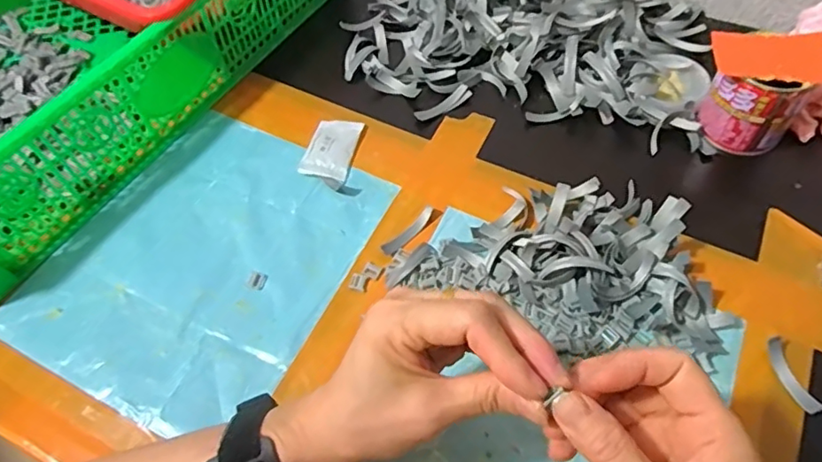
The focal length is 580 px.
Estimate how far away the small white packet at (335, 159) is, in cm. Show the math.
Edges: (360, 122), (334, 190)
Real size ≈ 6.2 cm
Apparent size = sqrt((360 - 334)^2 + (190 - 122)^2) = 73 px
Depth = focal length * real size / apparent size = 580 * 6.2 / 73 = 49.3 cm
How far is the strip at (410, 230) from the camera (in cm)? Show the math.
Edges: (384, 253), (433, 210)
Real size ≈ 5.0 cm
Apparent size = sqrt((433 - 384)^2 + (253 - 210)^2) = 65 px
Depth = focal length * real size / apparent size = 580 * 5.0 / 65 = 44.6 cm
